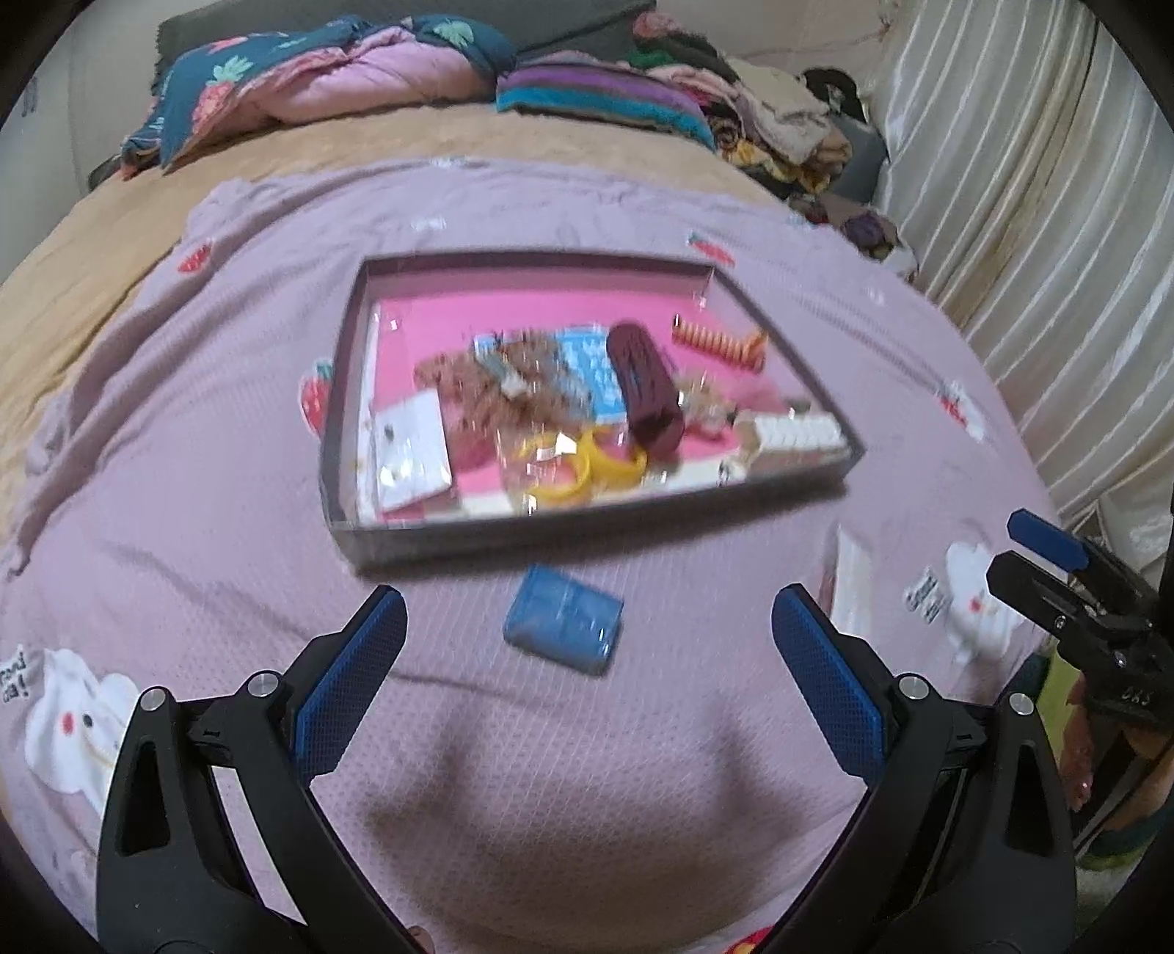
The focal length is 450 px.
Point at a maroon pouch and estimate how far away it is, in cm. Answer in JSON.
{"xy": [646, 388], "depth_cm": 26.0}
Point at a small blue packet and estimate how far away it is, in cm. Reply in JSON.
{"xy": [563, 618], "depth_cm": 17.4}
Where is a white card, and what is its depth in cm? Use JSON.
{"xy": [412, 456], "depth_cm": 21.1}
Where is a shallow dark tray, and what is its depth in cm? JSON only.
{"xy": [344, 439], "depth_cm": 20.5}
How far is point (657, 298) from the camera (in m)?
0.374
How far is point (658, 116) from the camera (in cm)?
92.6
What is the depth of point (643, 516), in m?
0.214
